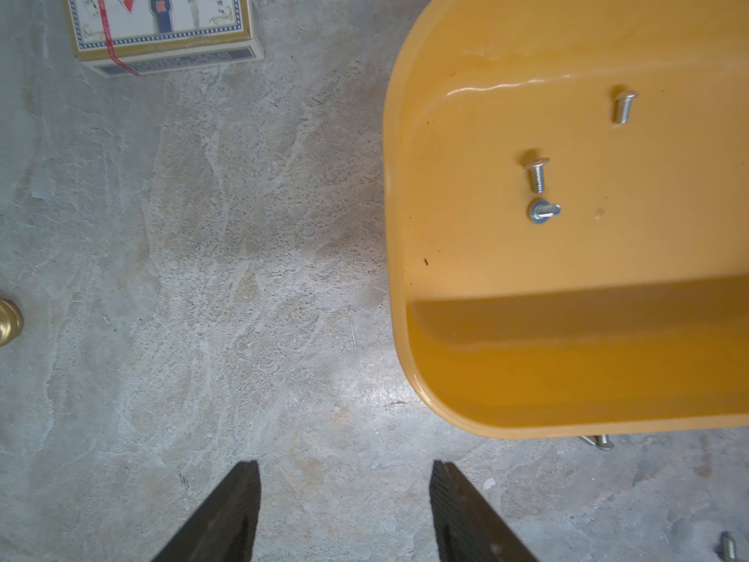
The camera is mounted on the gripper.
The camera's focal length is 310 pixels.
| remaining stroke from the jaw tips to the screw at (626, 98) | 4.6 inches |
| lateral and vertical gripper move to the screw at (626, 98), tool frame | 5.4 inches to the right, 3.9 inches up |
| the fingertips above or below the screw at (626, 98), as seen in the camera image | below |
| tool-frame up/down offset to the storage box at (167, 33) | 4.9 inches up |
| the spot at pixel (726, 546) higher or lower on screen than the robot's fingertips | lower |
